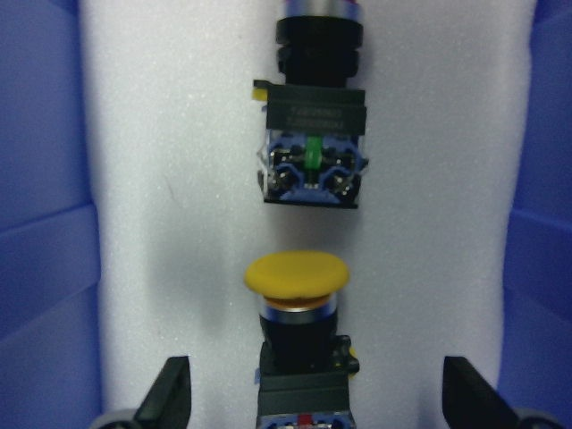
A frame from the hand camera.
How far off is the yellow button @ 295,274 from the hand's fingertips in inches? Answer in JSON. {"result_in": 1.5}
